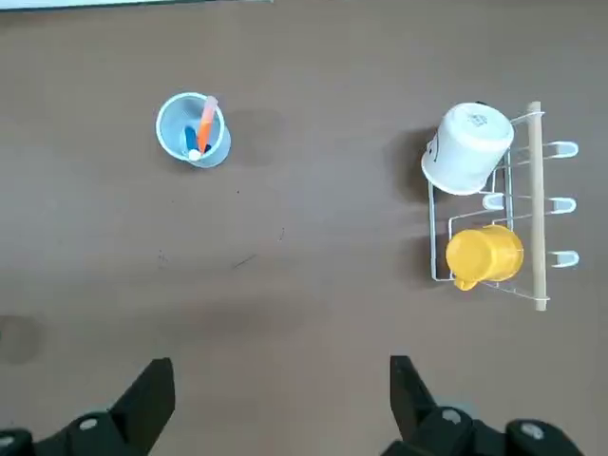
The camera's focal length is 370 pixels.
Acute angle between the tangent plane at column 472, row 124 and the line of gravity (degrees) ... 57
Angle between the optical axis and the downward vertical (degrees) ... 3
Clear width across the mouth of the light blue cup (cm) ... 8
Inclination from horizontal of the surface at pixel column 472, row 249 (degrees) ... 50
